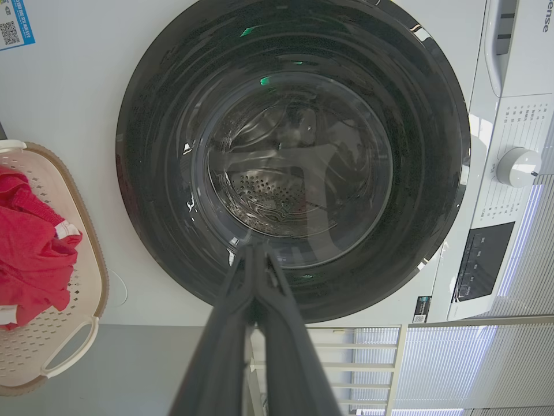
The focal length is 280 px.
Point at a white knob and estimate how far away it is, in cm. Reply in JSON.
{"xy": [520, 166], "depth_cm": 33.7}
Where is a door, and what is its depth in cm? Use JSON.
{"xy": [292, 156], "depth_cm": 40.9}
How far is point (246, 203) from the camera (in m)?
0.447
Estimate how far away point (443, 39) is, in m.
0.295
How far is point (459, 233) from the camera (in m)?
0.395
